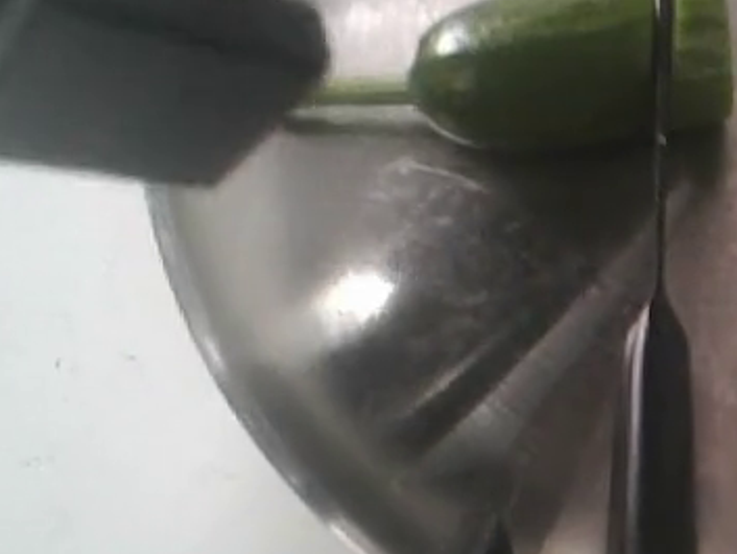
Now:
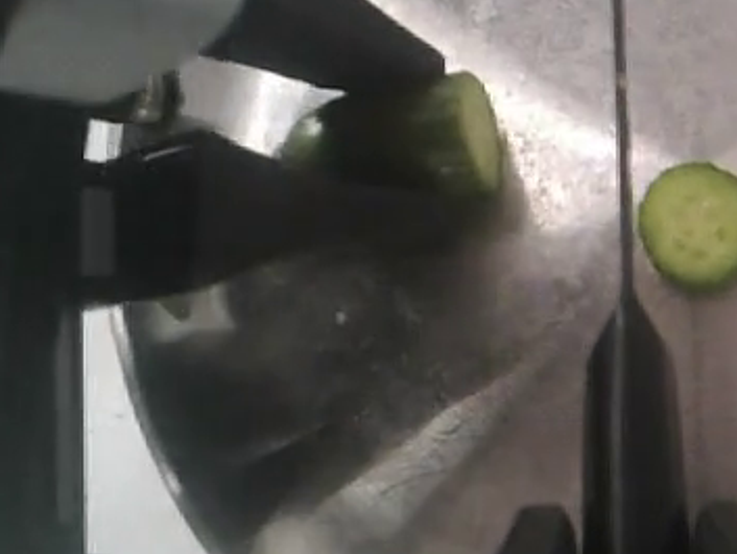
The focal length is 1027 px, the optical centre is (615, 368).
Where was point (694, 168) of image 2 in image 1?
moved
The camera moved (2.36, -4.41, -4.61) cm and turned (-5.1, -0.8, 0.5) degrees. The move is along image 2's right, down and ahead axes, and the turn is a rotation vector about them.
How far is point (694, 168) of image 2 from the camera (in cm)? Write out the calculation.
Same point in image 1: it moved, so can't triangulate
Depth by eye ≈ 22.8 cm
